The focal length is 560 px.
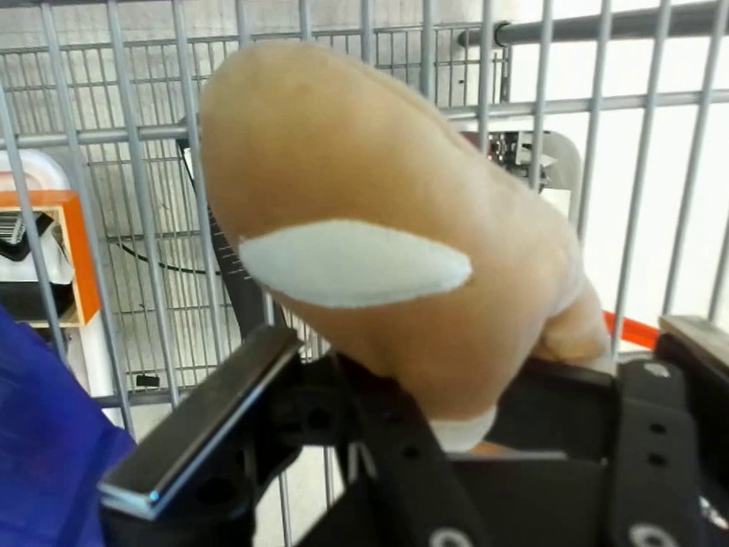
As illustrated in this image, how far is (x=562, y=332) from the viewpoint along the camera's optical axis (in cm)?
15.0

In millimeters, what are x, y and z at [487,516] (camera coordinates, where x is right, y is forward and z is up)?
(18, 85, -36)

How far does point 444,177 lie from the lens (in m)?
0.115

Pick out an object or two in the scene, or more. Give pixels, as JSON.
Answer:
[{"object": "bread", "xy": [319, 152]}]

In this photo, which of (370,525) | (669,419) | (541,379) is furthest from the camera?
(541,379)

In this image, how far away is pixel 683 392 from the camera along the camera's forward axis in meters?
0.121

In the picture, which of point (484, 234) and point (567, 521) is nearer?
point (567, 521)

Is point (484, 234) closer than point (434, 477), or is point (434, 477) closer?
point (434, 477)

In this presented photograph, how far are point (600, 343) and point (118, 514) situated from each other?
0.121m

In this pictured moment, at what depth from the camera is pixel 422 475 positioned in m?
0.083

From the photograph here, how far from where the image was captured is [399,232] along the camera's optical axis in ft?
0.373

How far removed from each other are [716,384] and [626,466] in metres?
0.050

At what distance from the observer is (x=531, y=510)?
8.7cm

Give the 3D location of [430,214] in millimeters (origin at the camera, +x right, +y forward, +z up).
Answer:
(13, 114, 12)

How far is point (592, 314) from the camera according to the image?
154 millimetres

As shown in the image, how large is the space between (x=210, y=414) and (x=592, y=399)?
91 mm

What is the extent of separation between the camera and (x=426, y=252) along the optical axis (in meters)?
0.115

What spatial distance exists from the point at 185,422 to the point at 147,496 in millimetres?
21
